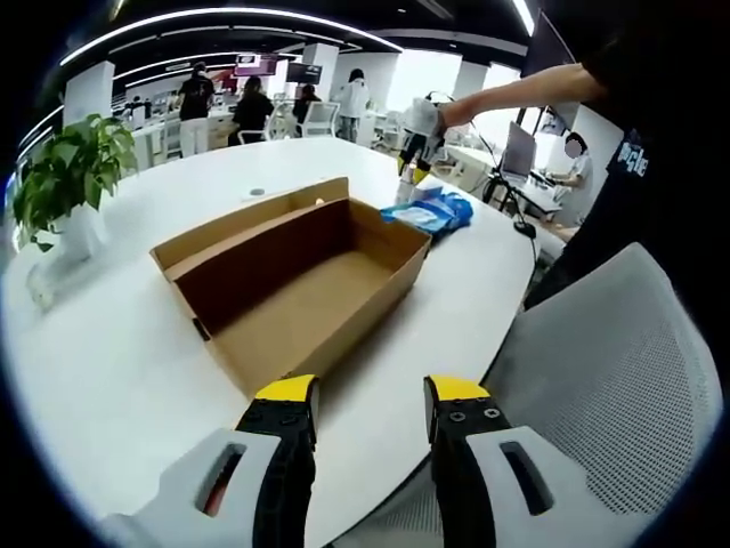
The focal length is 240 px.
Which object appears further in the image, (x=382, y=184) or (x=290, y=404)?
(x=382, y=184)

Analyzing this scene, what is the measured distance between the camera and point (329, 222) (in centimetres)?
35.7

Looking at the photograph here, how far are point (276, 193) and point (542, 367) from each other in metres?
0.622

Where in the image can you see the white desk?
[114, 354]

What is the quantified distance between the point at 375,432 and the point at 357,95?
12.899ft

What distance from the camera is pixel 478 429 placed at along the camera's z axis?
6.3 cm

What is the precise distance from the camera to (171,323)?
0.224 meters

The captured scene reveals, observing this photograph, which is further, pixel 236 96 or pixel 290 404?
pixel 236 96

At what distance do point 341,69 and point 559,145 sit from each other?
5.220m

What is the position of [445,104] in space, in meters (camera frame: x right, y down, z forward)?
(0.144, -0.338, 0.385)

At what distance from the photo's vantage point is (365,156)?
0.930 m

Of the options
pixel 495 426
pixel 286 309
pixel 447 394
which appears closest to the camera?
pixel 495 426

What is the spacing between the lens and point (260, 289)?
29.6 cm

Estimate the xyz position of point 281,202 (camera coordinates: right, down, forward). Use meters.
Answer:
(-0.182, -0.136, 0.434)

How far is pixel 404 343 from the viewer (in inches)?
11.55

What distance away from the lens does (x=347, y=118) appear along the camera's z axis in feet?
10.517

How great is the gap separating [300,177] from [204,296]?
508 millimetres

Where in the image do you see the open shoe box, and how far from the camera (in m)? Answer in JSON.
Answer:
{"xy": [291, 285], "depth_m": 0.322}

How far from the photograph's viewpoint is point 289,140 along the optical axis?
0.990 m
